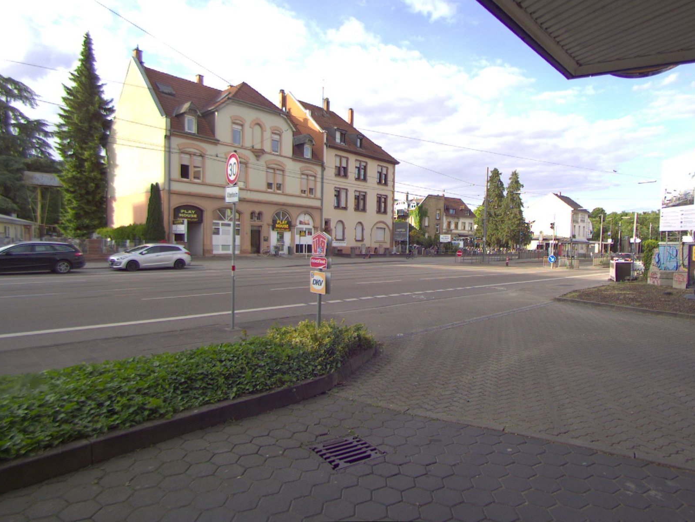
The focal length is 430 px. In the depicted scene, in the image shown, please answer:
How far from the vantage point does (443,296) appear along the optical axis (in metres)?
14.5

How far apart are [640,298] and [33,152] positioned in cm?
8383

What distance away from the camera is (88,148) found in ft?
131

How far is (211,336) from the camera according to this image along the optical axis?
7.65 m

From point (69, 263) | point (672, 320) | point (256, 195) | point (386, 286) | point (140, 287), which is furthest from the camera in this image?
point (256, 195)

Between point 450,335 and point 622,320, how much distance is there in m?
4.26

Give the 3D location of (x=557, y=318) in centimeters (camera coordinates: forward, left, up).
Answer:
(967, -490, -128)

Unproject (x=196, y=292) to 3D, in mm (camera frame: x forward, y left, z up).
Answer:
(13655, 4673, -960)

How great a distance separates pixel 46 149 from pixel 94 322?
85.2 meters

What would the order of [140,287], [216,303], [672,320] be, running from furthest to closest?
[140,287] → [216,303] → [672,320]

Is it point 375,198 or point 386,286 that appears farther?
point 375,198

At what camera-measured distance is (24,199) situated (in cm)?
6356

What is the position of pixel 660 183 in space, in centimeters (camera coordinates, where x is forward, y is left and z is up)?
(1820, -1396, 331)

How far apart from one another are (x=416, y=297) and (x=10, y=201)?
6351 centimetres

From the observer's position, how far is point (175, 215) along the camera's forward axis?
113 ft

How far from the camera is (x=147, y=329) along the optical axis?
28.8ft

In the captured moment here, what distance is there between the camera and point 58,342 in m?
7.16

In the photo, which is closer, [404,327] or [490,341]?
[490,341]

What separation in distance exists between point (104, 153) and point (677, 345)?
151ft

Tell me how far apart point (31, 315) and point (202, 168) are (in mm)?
27655

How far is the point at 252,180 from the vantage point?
3899 centimetres

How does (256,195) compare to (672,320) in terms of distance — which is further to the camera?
(256,195)

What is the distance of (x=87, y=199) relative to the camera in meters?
41.8
